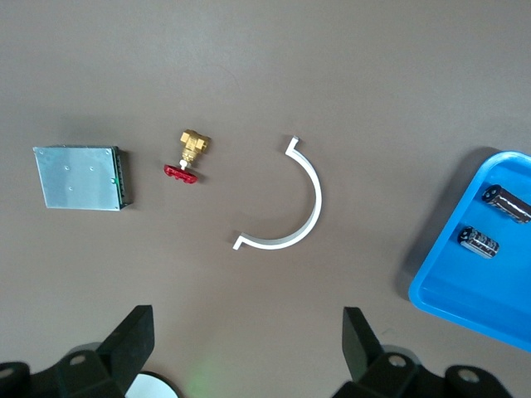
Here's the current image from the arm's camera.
From this vantage point, how far off is the metal-cased module near 81,177?
Options: 106.0 cm | 227.2 cm | 23.1 cm | 49.5 cm
49.5 cm

Where does the metal-cased module near 81,177 sit laterally compared with the fingertips?
Options: 27.9 cm left | 27.9 cm right
27.9 cm left

What is the vertical displacement of the metal-cased module near 81,177 from the gripper axis in the tool frame?
Options: 7.1 cm down | 7.1 cm up
7.1 cm up

